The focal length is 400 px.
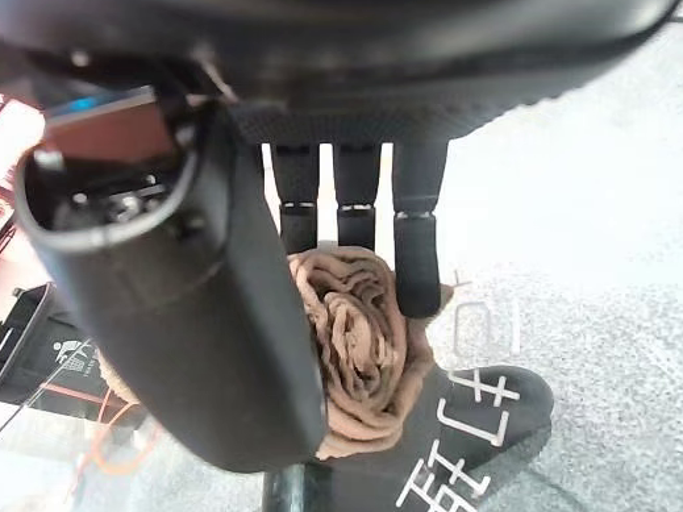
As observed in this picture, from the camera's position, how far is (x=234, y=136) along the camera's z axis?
6.3cm

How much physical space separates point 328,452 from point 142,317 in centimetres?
8.6

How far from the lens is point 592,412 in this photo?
44.1 cm

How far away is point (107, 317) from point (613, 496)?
496 mm

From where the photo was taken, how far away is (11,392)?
2.385ft

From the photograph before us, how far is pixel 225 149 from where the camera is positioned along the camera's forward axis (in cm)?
6.0

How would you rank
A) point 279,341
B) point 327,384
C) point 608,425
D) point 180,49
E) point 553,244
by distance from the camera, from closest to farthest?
point 180,49
point 279,341
point 327,384
point 608,425
point 553,244

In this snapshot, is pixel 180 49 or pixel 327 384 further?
pixel 327 384

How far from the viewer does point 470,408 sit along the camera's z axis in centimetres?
17.9

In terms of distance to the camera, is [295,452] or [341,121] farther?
[295,452]

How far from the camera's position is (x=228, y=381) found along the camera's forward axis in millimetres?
72

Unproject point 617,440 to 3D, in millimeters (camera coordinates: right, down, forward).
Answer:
(276, 184, 415)

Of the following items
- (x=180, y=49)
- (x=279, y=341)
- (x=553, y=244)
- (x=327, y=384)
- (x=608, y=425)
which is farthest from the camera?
(x=553, y=244)

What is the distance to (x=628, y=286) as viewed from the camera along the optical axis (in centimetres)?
48.5

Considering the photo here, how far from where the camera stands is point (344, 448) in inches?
4.80

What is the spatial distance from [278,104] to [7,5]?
1.29 inches

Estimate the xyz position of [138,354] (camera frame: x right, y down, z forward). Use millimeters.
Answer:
(-33, 16, 63)

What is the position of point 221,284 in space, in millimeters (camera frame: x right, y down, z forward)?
(-19, 4, 61)

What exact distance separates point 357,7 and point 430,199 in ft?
0.265

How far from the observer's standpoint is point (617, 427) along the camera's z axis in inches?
16.61

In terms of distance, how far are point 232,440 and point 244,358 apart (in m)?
0.022

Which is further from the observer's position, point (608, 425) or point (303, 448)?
point (608, 425)

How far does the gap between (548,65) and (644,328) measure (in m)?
0.517
